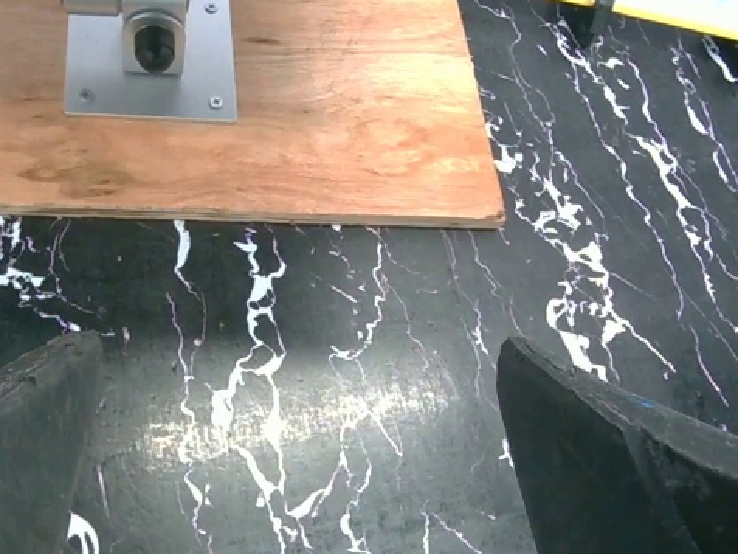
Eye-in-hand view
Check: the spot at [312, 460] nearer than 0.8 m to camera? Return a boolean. True
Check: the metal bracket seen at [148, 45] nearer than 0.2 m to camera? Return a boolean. False
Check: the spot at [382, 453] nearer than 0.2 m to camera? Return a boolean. False
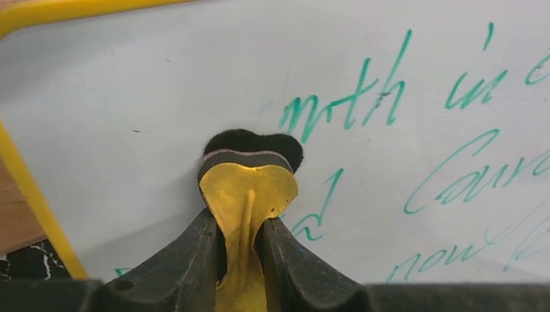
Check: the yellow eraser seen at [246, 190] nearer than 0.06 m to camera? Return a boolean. False
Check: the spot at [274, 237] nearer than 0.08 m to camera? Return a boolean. False
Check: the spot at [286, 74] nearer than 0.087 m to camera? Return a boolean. False
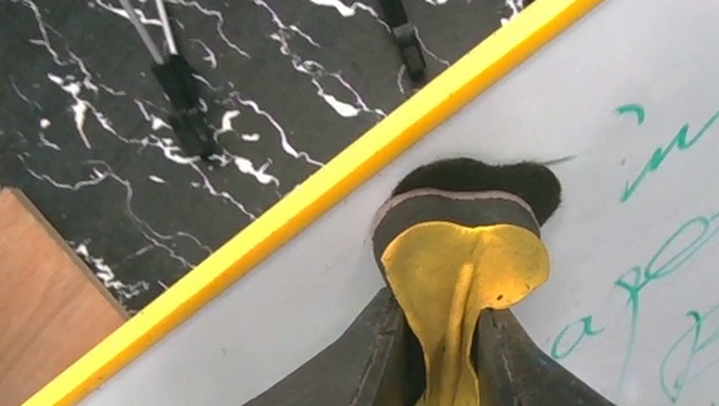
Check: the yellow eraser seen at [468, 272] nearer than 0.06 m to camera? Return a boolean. False
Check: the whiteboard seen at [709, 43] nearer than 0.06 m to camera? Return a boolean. False
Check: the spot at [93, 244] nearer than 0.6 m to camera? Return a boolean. True
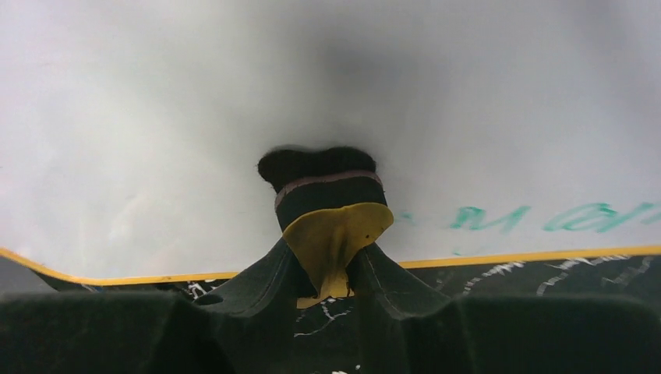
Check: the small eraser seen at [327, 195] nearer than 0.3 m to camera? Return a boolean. True
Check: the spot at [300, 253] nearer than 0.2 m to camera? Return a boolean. True
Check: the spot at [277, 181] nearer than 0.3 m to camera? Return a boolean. True
